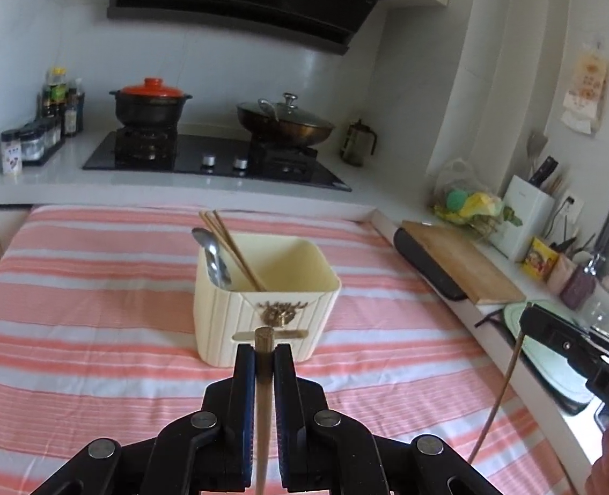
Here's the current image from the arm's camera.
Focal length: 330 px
Say the depth of the point at (513, 380).
[A] 19.1 in [B] 28.5 in [C] 42.4 in
Answer:
A
does the camera sit more than 23 in from the point at (316, 94)
[A] Yes [B] No
Answer:
A
Is the point at (463, 181) nearer than 60 in to the camera or not?
[A] No [B] Yes
Answer:
B
Which is nearer to the camera, would you say: the point at (413, 264) or the point at (155, 423)?
[A] the point at (413, 264) [B] the point at (155, 423)
Answer:
B
Need the closer of the point at (436, 13) and the point at (362, 319) to the camera.
[A] the point at (436, 13) [B] the point at (362, 319)
Answer:
B
